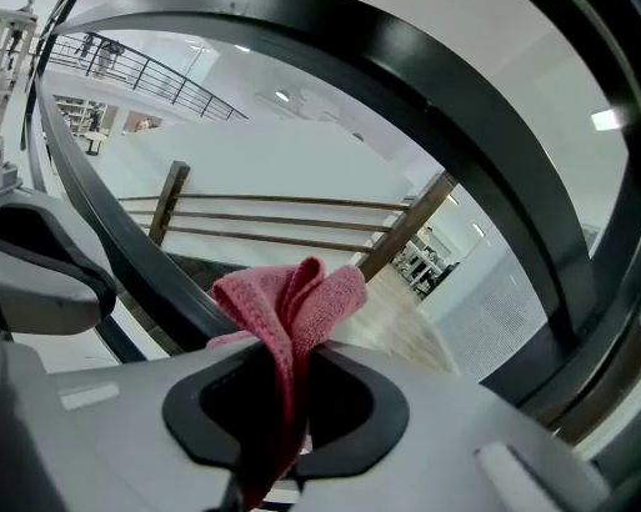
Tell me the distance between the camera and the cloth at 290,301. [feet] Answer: 0.3ft.
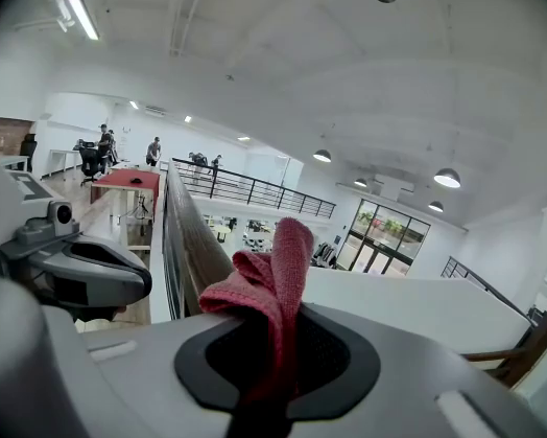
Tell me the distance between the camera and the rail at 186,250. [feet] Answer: 0.8ft.
